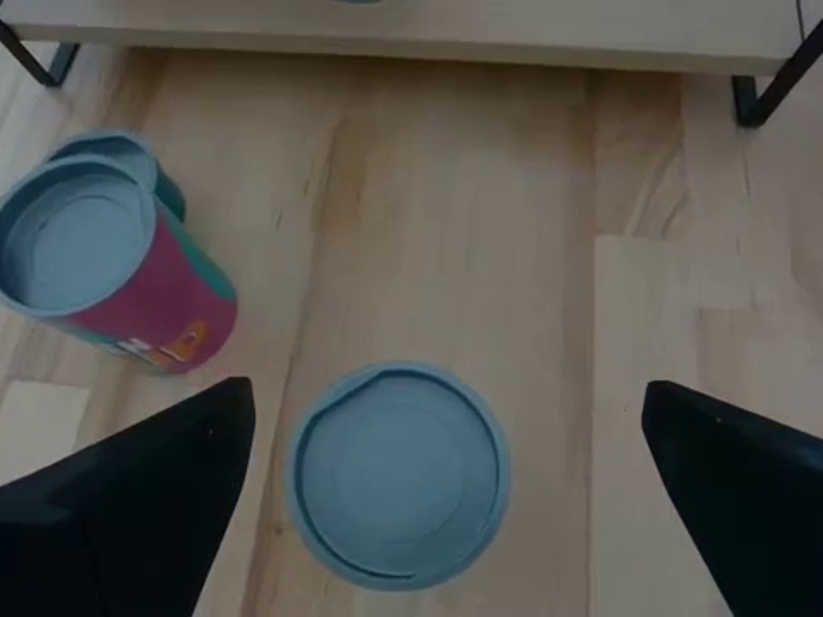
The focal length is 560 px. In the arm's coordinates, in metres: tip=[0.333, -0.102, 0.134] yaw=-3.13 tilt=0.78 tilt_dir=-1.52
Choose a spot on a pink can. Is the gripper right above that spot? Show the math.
Pink can: pixel (117, 257)
Going straight down, the gripper lands at: (452, 464)
Offset right in the image ≈ -0.116 m
Offset up in the image ≈ 0.071 m
Image right, in the arm's axes = (cos(yaw), sin(yaw)) = (cos(-3.13), sin(-3.13)) = (-1.000, -0.012)
Image up, in the arm's axes = (-sin(yaw), cos(yaw)) = (0.012, -1.000)
Move = offset right * image right + offset up * image up = -0.116 * (-1.000, -0.012) + 0.071 * (0.012, -1.000) = (0.117, -0.070) m
Goal = tip + move = (0.333, -0.102) + (0.117, -0.070) = (0.450, -0.172) m
Distance to move = sqrt(0.117^2 + (-0.070)^2) = 0.136 m
Lined up (within 0.02 m)? 0.136 >= 0.02, so no
